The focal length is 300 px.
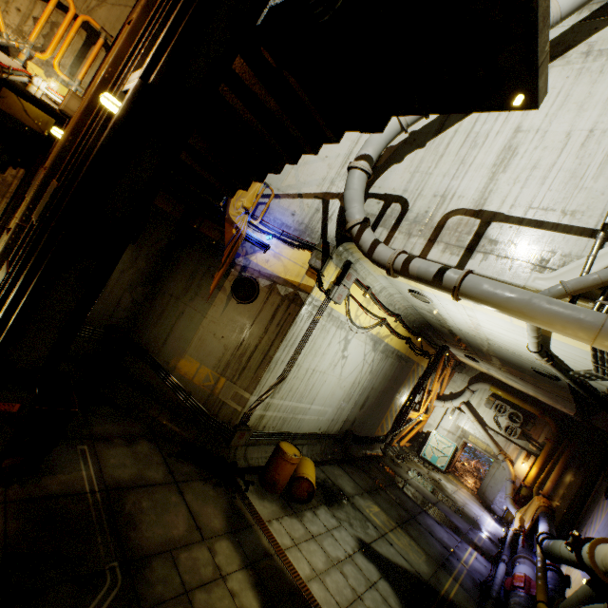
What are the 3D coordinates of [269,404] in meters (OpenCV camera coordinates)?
(-1.05, 3.04, 9.23)

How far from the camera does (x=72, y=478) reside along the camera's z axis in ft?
18.8

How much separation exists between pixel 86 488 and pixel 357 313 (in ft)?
27.2

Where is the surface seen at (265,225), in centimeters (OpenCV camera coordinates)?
(-111, -226, 875)

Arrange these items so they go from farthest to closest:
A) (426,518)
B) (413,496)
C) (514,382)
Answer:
(514,382), (413,496), (426,518)

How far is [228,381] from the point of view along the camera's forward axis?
8664 mm

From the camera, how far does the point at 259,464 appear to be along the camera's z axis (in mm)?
9484

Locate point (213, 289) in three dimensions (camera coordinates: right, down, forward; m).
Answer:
(-2.37, -0.38, 7.94)

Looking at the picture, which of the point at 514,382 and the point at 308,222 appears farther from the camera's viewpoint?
the point at 514,382

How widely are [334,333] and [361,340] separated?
5.85 ft

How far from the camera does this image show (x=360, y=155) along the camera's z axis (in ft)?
24.3

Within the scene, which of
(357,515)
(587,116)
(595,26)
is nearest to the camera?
(587,116)

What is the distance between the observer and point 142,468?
683 centimetres

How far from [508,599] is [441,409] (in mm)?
13371

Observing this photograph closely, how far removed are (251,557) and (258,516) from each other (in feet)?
3.81

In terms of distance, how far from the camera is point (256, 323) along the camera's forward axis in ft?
28.5

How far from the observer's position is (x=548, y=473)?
16578 mm

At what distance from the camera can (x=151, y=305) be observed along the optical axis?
903cm

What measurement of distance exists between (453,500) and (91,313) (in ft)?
61.5

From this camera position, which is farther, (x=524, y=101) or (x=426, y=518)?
(x=426, y=518)

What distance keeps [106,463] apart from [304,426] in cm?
630

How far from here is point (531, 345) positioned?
23.9 ft

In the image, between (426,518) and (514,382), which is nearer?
(426,518)
